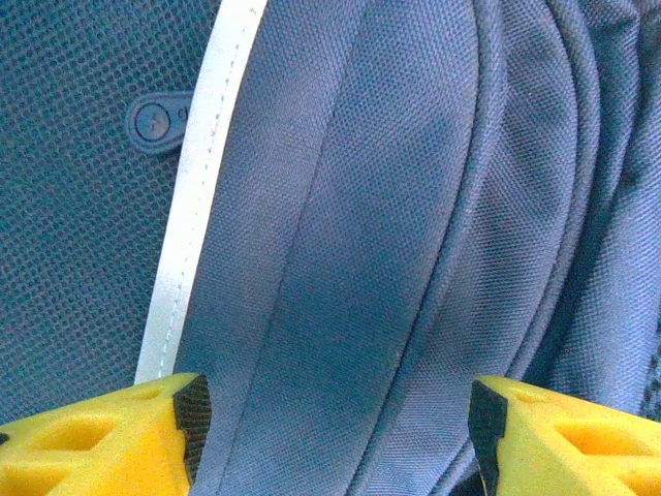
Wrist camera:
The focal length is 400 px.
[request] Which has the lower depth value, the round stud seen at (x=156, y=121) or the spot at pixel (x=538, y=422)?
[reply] The spot at pixel (x=538, y=422)
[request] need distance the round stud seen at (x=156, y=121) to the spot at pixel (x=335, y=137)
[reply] 4.2 cm
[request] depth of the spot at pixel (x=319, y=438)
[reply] 10.7 cm
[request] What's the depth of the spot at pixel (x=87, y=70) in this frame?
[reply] 9.5 cm
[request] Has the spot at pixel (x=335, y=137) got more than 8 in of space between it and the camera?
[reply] Nope
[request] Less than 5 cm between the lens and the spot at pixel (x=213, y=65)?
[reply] Nope
